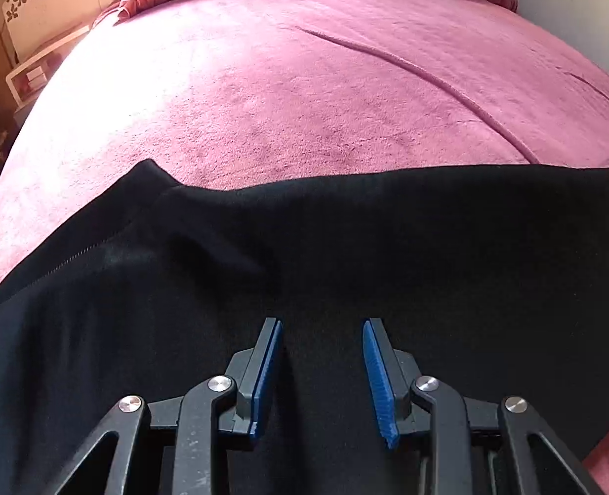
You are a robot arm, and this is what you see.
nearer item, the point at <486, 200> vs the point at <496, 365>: The point at <496, 365>
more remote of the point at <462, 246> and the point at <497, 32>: The point at <497, 32>
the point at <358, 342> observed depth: 12.5 cm
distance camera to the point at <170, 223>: 14.6 cm
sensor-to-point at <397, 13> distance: 42.3 cm
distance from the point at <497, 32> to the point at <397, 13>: 25.1 cm
